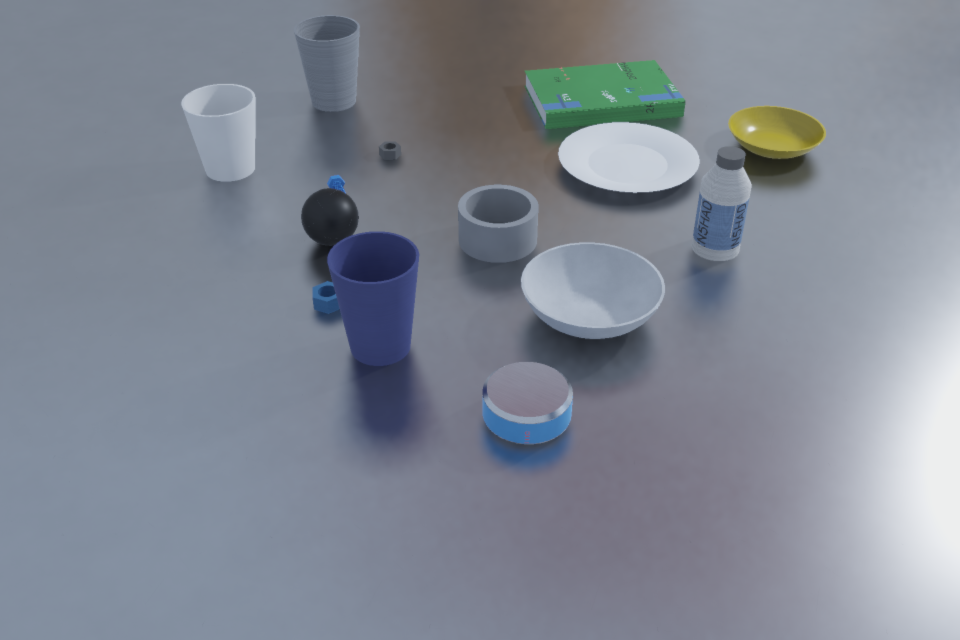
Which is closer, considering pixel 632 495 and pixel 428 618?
pixel 428 618

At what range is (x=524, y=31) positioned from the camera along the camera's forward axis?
1.699 meters

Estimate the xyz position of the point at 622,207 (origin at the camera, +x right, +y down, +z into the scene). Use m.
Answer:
(0.177, -0.140, 1.275)

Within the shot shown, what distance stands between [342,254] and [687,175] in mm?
507

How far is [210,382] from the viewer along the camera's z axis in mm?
1022

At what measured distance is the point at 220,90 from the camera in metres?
1.324

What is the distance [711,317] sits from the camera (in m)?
1.103

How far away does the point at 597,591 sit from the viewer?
2.709ft

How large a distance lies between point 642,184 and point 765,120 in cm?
25.0

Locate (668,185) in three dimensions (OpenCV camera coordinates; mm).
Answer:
(236, -169, 1288)

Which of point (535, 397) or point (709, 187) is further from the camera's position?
point (709, 187)

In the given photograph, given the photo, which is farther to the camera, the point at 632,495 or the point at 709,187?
the point at 709,187

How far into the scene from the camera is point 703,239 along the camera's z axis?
3.860ft

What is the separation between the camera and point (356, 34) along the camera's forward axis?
1.421 meters

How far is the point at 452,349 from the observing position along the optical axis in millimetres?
1062

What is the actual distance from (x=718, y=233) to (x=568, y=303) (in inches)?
7.74

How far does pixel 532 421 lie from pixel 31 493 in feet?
1.473

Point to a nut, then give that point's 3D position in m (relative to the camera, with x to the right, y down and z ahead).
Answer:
(325, 298), at (-0.166, -0.023, 1.102)
